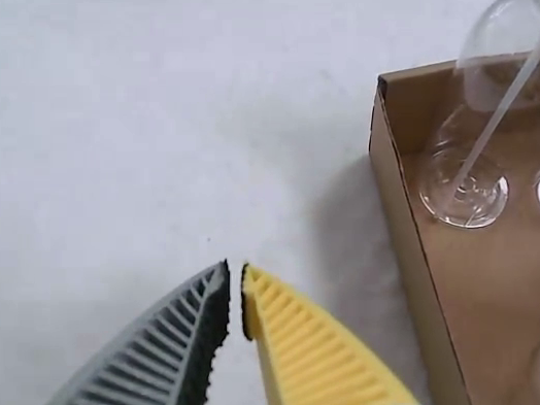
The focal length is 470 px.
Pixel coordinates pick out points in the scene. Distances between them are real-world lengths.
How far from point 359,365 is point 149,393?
0.133 feet

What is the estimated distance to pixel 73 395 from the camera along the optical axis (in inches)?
3.26

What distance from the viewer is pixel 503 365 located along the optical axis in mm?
166

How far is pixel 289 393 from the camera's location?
8.9 cm

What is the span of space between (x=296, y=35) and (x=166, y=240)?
11.5cm

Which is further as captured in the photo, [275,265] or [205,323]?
[275,265]

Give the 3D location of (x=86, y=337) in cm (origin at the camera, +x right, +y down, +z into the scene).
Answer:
(-6.9, 5.0, 17.4)

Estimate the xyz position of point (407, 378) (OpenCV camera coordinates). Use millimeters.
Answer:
(47, 61, 165)

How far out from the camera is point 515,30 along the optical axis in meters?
0.124

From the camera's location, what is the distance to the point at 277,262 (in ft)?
0.597

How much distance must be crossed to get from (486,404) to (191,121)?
0.515 feet

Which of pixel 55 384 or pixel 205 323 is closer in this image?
pixel 205 323

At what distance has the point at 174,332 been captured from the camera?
0.100m

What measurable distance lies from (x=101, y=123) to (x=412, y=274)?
0.146 metres

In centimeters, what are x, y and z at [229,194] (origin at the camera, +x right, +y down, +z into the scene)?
(-1.7, -0.3, 19.4)

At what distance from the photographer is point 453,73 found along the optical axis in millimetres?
152

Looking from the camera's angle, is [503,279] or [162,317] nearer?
[162,317]

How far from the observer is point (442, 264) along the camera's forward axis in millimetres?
181

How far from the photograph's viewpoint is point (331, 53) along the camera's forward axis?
21.9cm

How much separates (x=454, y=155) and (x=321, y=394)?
0.399 ft

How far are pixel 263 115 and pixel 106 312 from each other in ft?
0.342
